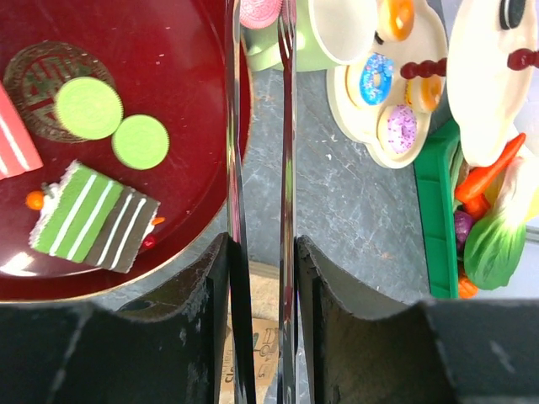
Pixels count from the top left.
- Would a gripper entering from the right border of the photo reach the red tray @ <157, 46> sooner than one entering from the left border?
= no
- Would the pink pastry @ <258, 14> take up more of the picture if it were relocated to the blue donut @ <379, 65>'s position?
= no
- In which direction, right or left, would the red tray @ <157, 46> travel across the frame if it were brought toward the middle?
= right
- If depth is the z coordinate along the optical axis, pointing away from the lens, is the depth of the blue donut @ <379, 65> higher than that of the pink pastry?
= yes
- Viewing this photo the right way up, on which side of the pink pastry does the blue donut @ <379, 65> appear: right or left?
= right
- If the robot exchanged the positions of the purple donut @ <401, 121> and the pink pastry, would the purple donut @ <401, 121> appear on the left or right of the pink pastry?
= left
